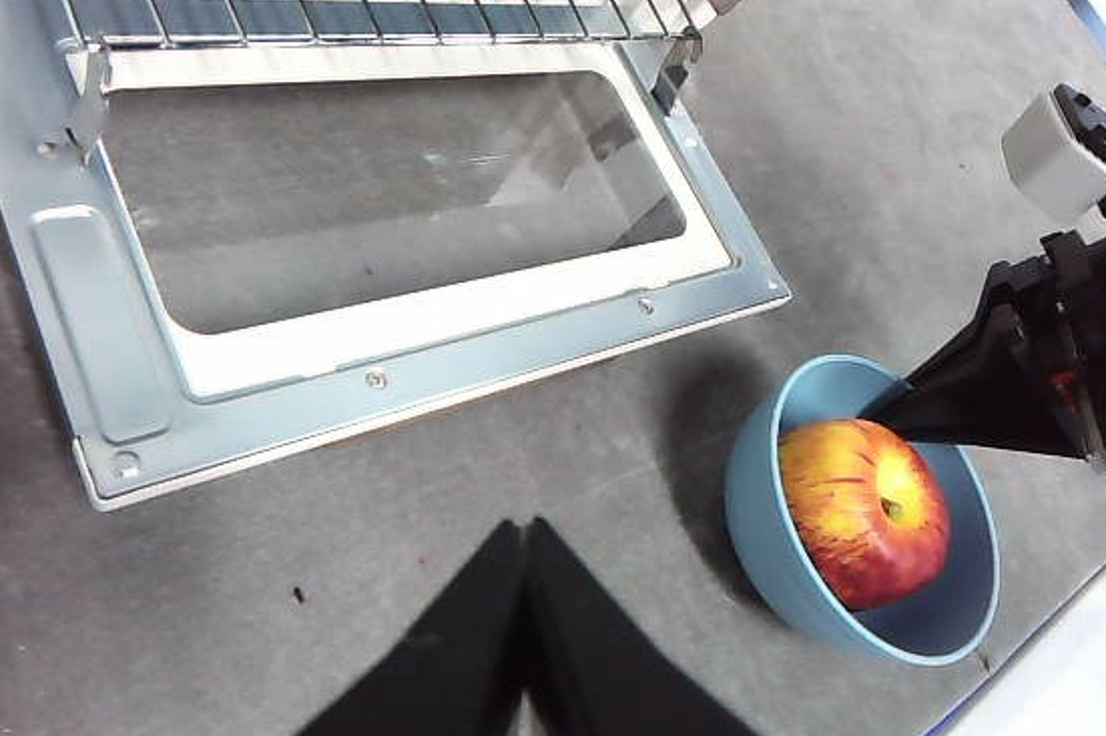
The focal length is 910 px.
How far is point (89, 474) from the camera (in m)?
0.23
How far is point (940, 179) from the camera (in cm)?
62.1
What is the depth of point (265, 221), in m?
0.34
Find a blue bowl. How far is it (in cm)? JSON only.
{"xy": [781, 534], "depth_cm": 33.0}
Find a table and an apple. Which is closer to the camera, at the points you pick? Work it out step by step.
Table: pixel (372, 626), depth: about 29.5 cm
Apple: pixel (866, 510), depth: about 34.8 cm
Comparison: 29.5 < 34.8
Closer: table
